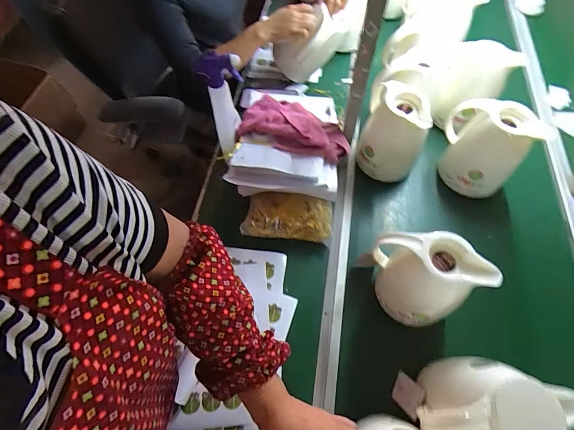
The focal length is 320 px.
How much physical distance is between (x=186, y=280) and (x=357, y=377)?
471 millimetres

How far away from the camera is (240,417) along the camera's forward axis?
56.0cm

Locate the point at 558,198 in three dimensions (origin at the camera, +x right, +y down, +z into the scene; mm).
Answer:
(554, -35, 659)

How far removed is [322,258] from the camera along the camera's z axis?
0.717m

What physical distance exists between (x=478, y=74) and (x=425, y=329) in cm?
53.8

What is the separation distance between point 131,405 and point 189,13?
0.759 metres

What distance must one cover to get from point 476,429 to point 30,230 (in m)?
0.523

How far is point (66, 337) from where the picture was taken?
0.233 m

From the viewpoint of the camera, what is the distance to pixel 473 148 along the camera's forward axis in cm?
66.8

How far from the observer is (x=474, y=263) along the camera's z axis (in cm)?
50.4

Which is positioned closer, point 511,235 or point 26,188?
point 26,188

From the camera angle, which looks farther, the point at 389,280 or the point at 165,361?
the point at 389,280

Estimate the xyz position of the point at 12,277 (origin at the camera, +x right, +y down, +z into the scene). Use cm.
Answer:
(-17.6, 4.0, 20.7)

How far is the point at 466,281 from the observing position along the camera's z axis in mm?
490

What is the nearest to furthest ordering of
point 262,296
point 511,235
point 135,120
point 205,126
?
point 262,296, point 511,235, point 135,120, point 205,126

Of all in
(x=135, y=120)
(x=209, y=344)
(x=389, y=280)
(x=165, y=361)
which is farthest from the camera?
(x=135, y=120)

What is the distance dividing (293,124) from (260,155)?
9.1 cm

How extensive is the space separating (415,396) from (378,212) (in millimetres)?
378

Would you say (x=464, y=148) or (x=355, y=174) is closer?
(x=464, y=148)

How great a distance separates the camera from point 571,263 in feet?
2.190

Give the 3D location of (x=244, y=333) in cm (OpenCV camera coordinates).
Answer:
(-4.9, 13.6, 36.8)

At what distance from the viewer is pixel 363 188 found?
797 mm

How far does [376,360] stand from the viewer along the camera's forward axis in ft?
2.145
